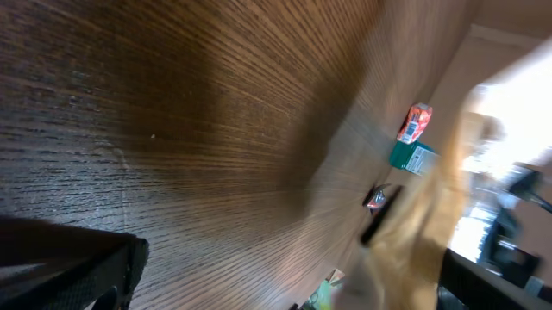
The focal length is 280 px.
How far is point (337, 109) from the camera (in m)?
0.20
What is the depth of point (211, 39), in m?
0.08
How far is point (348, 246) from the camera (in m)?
0.81
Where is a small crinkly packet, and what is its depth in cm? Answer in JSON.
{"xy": [420, 111], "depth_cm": 49.2}
